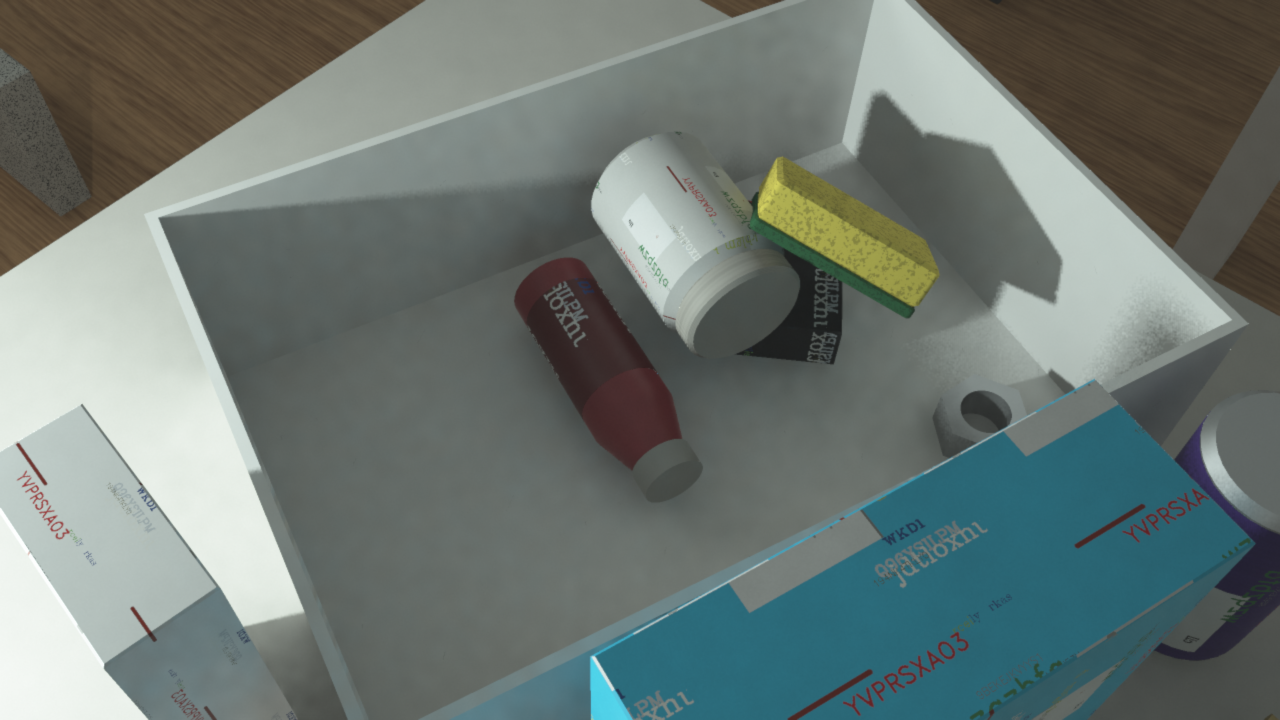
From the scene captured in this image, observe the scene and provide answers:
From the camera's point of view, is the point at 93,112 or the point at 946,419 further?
the point at 93,112

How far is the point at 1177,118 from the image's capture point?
81.22 inches

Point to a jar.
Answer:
(693, 245)

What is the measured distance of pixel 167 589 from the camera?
0.345m

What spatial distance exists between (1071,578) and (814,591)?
0.215 ft

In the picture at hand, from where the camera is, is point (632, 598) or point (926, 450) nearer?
point (632, 598)

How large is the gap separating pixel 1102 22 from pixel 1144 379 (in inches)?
76.83

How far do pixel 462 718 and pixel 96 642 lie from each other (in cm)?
11.5

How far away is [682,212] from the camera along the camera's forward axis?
1.811 feet

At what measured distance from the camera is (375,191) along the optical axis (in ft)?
1.831

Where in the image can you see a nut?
(974,401)

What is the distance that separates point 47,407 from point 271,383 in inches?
4.28

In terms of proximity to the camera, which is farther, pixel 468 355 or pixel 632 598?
pixel 468 355

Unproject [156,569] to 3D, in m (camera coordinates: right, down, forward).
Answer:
(-0.140, 0.061, 0.349)

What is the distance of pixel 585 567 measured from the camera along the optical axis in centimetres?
54.7

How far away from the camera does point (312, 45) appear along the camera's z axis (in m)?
2.111

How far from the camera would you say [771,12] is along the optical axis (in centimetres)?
59.9

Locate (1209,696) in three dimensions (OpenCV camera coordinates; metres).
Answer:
(0.247, 0.146, 0.523)

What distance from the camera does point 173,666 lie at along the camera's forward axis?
35.6 centimetres
